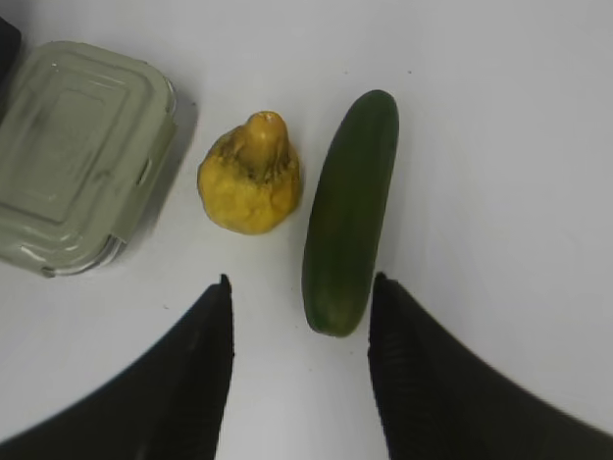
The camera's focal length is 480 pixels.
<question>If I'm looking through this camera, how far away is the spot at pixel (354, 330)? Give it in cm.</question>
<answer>30.7 cm</answer>
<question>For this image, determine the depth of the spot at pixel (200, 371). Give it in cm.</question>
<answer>8.7 cm</answer>
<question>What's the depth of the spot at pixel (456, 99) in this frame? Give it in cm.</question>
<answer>37.4 cm</answer>
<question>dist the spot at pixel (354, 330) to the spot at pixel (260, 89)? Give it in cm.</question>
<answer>19.6 cm</answer>
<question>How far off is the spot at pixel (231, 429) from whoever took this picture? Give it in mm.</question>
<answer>305 mm</answer>
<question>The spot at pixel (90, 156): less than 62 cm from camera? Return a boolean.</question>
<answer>True</answer>
